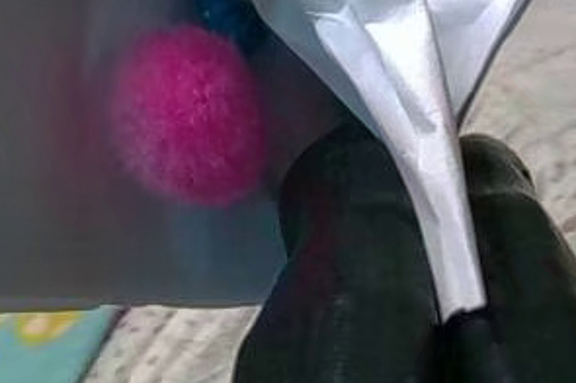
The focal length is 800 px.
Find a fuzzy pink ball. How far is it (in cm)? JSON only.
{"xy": [188, 112], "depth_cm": 9.9}
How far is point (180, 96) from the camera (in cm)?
9.9
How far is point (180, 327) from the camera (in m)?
0.57
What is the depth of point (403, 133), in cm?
7.1
